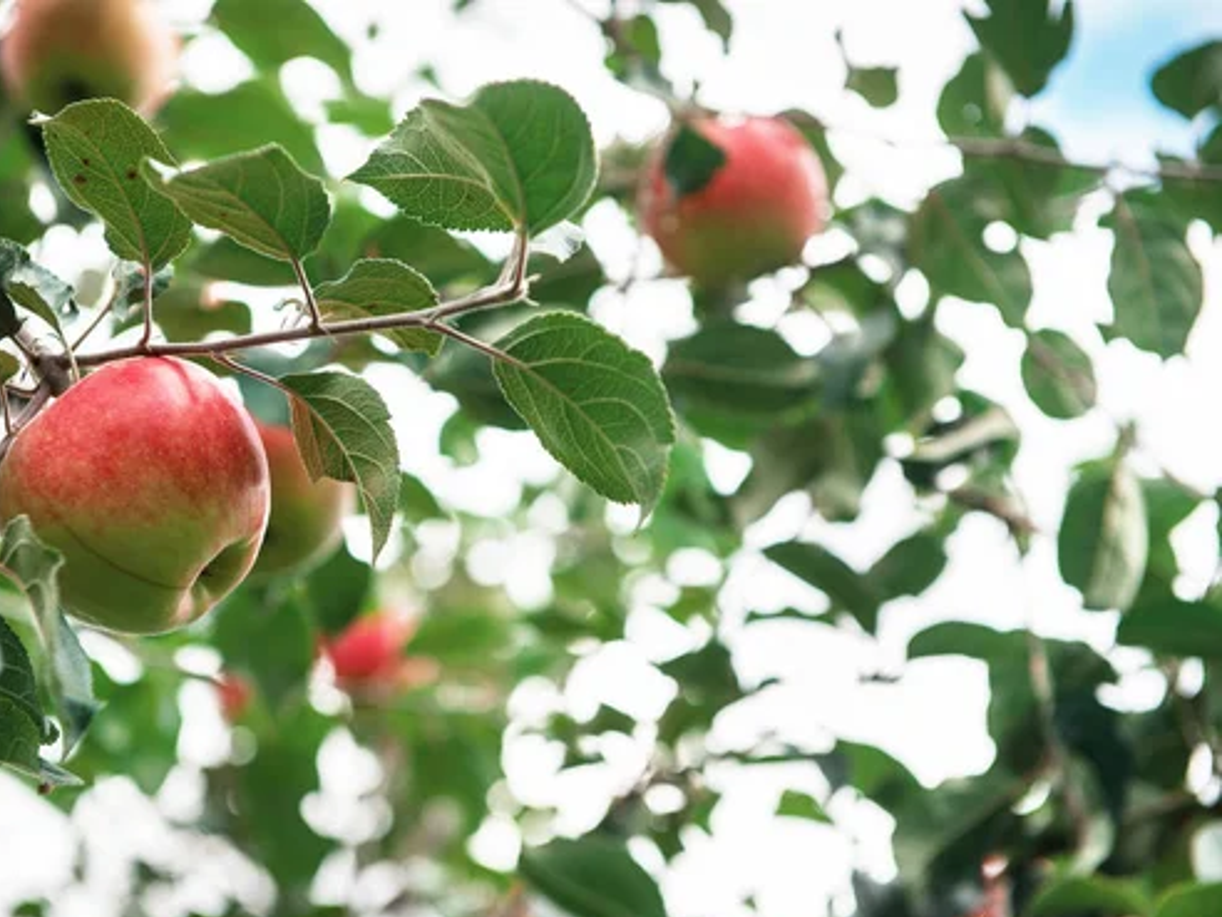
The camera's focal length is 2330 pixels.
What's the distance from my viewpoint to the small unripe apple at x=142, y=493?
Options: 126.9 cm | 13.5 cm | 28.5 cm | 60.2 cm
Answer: 60.2 cm
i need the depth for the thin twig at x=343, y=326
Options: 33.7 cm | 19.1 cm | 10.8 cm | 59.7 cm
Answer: 59.7 cm
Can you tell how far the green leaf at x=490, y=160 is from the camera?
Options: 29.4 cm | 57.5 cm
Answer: 57.5 cm
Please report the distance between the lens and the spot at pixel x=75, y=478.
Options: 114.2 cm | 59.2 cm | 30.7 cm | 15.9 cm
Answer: 59.2 cm
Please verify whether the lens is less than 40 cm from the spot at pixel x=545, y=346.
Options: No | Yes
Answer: No
